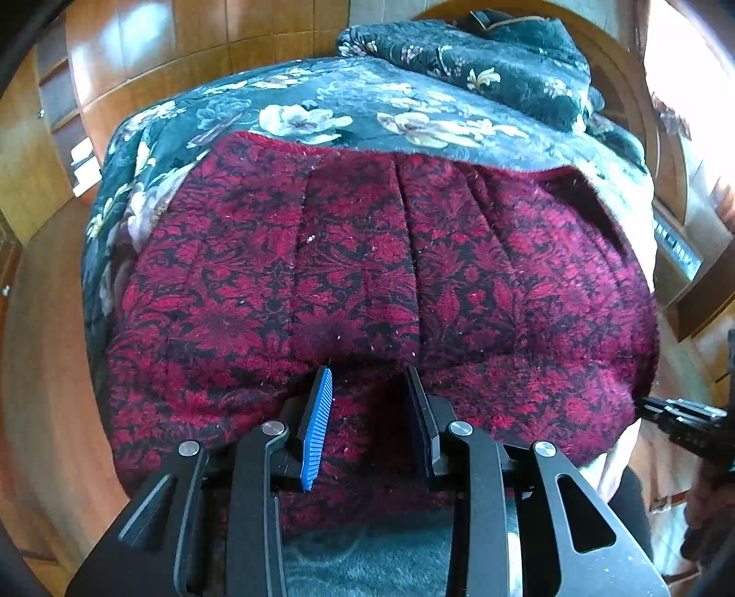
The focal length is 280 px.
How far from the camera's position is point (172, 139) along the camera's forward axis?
13.41 inches

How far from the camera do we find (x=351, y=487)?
89mm

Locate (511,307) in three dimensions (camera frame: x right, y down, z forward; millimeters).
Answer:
(67, 1, 120)

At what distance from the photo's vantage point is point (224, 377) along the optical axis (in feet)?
0.332

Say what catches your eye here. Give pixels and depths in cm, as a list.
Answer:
- floral blanket [321, 106]: 45.1 cm

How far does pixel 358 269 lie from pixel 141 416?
0.392 feet

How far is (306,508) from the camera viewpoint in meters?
0.083

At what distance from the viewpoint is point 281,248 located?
0.130 m

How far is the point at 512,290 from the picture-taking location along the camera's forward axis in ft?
0.406

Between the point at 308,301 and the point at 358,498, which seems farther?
the point at 308,301

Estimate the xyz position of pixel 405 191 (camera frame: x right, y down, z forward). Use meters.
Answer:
(0.022, -0.066, 0.152)

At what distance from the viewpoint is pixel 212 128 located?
1.213ft

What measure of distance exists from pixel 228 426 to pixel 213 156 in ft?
0.583

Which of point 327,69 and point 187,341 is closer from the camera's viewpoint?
point 187,341

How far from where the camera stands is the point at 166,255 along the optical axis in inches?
4.75

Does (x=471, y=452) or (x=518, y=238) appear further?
(x=518, y=238)

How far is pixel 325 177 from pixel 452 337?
122 mm

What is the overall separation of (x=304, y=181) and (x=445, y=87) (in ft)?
2.954
